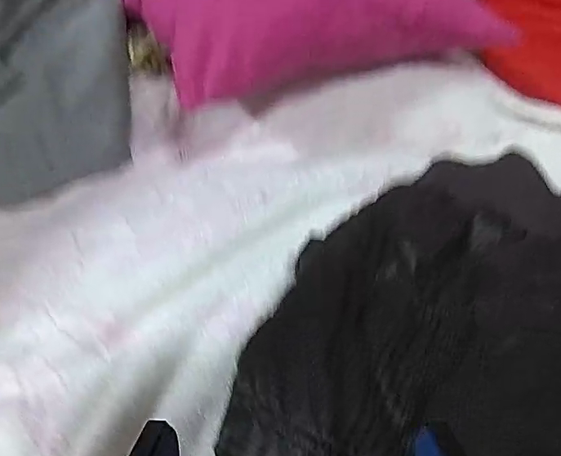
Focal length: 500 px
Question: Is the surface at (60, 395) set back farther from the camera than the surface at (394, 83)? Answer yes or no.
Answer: No.

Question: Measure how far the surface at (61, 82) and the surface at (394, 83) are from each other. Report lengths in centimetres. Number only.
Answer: 37

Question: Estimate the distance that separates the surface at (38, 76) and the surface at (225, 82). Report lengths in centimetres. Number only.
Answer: 24

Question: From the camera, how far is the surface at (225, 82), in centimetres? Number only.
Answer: 43

